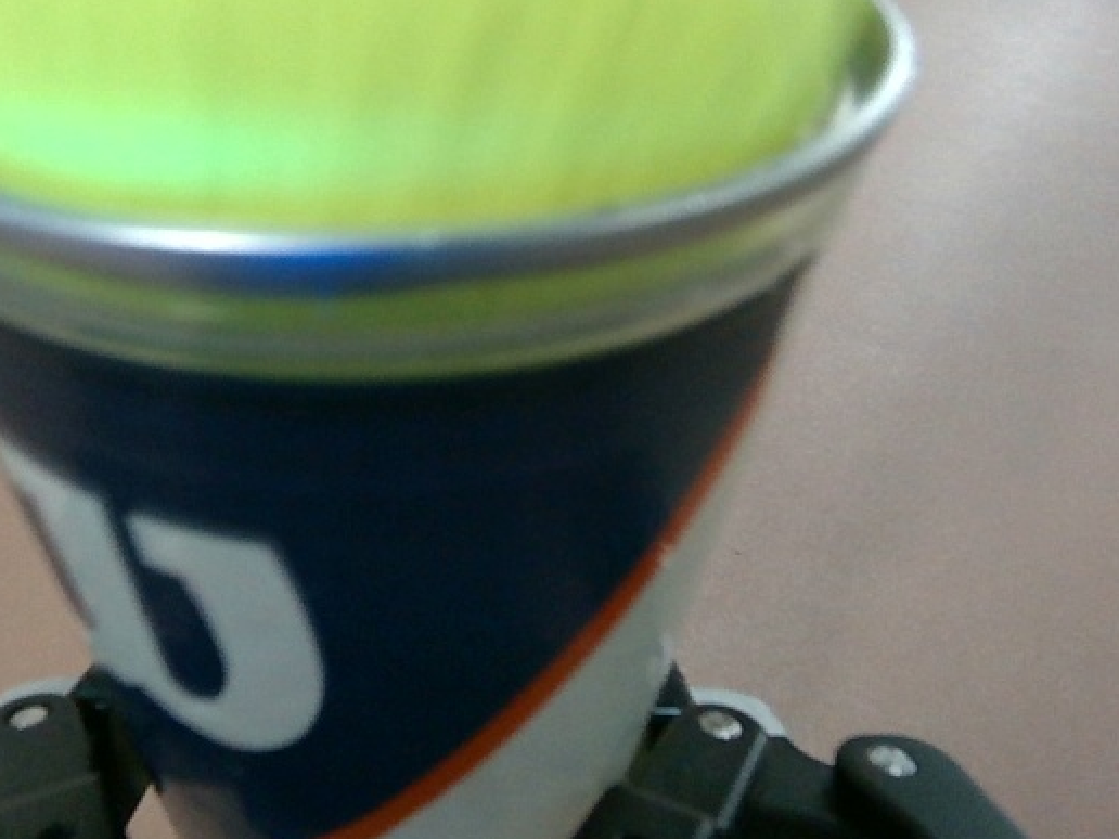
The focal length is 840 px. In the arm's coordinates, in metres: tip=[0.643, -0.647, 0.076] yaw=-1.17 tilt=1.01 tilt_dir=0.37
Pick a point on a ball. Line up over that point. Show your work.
Ball: at (341, 9)
Spot straight below the gripper: (403, 826)
Offset right in the image: about -0.002 m
Offset up in the image: about -0.027 m (measured parallel to the ground, though from here the point appears above the landing spot)
Image right, in the arm's axes = (cos(yaw), sin(yaw)) = (cos(-1.17), sin(-1.17)) = (0.390, -0.921)
Image up, in the arm's axes = (-sin(yaw), cos(yaw)) = (0.921, 0.390)
Move = offset right * image right + offset up * image up = -0.002 * (0.390, -0.921) + (-0.027) * (0.921, 0.390) = (-0.026, -0.009) m
New position = tip + move = (0.643, -0.647) + (-0.026, -0.009) = (0.617, -0.656) m
Distance to move = sqrt((-0.026)^2 + (-0.009)^2) = 0.028 m
Lined up before moving (within 0.02 m)? 0.028 >= 0.02, so no
